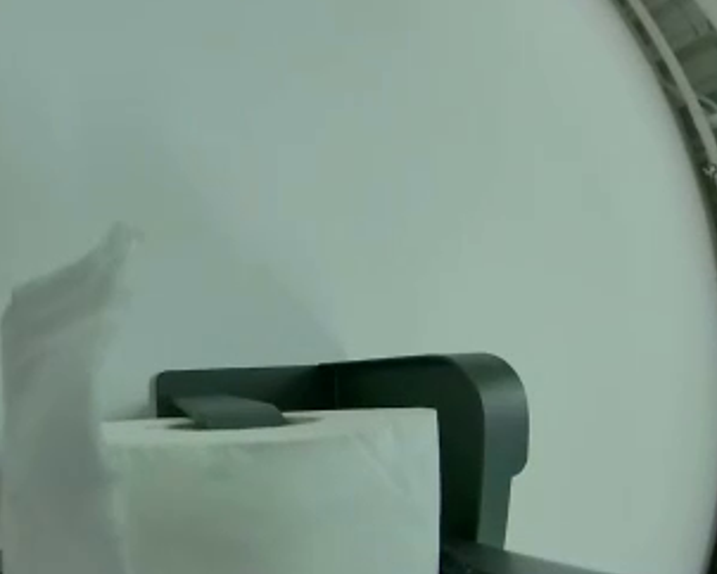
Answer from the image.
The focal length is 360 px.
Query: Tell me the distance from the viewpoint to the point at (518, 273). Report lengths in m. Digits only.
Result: 0.269
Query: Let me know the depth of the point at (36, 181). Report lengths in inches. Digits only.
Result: 4.6
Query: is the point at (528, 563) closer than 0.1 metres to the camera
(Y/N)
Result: Y
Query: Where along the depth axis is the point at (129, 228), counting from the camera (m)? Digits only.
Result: 0.135
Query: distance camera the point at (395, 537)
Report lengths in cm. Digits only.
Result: 5.7
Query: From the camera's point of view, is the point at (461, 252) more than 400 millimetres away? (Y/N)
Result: N
